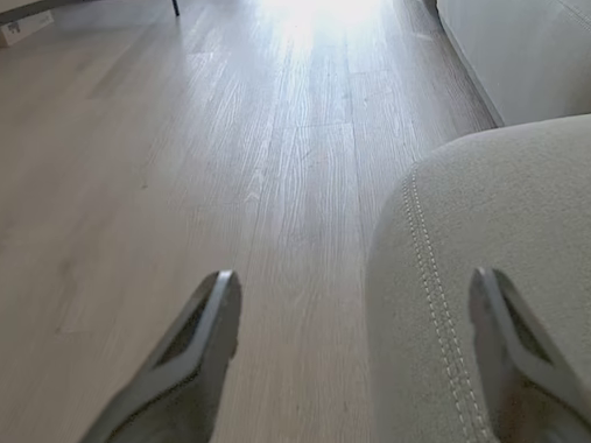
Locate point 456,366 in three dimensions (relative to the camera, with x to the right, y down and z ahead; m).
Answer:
(0.079, 0.071, 0.281)

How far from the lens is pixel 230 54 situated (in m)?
1.71

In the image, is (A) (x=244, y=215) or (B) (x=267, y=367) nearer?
(B) (x=267, y=367)

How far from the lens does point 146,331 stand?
798 millimetres

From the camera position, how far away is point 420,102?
4.128 feet

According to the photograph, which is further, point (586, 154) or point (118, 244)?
point (118, 244)

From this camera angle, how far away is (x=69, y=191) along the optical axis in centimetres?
115.0

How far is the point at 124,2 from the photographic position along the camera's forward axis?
96.21 inches

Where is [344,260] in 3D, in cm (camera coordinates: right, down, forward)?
(7.4, 5.8, 85.2)

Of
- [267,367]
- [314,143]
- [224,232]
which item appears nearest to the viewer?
[267,367]

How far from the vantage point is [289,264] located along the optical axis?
86.4 centimetres

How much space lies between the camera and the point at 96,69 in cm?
175.5

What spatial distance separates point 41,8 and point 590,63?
2083 millimetres

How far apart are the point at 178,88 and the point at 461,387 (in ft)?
4.53

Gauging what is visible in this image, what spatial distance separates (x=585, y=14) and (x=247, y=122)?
2.586ft

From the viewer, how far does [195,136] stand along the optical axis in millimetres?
1279

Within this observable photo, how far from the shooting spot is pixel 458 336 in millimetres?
290

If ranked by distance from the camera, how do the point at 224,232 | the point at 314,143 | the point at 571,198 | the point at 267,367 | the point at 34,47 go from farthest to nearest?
the point at 34,47 → the point at 314,143 → the point at 224,232 → the point at 267,367 → the point at 571,198

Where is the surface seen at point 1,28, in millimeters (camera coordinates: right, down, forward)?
(-1005, -666, 2058)

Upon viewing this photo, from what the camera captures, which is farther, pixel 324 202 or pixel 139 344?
pixel 324 202

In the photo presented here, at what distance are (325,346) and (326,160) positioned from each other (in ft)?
1.53

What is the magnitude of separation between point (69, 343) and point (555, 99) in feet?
2.29

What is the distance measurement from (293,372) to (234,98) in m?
0.88
